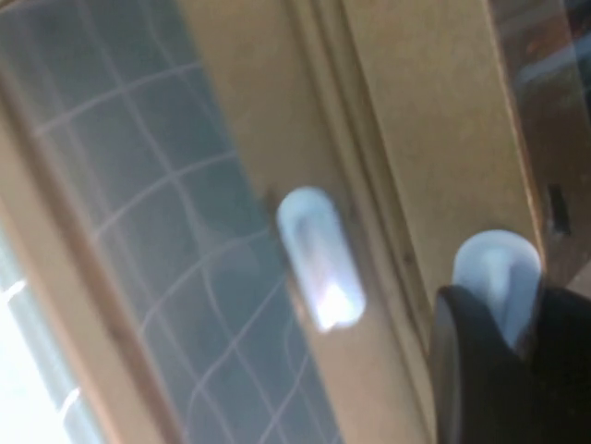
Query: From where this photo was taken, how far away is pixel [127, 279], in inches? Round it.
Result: 9 in
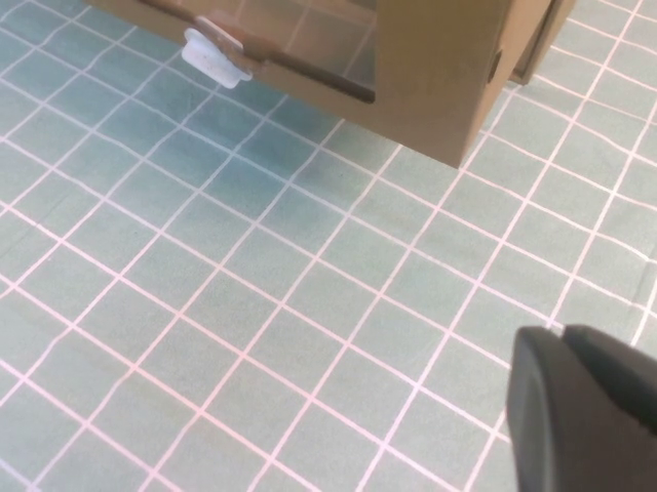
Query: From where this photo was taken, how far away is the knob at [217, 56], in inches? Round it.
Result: 12 in
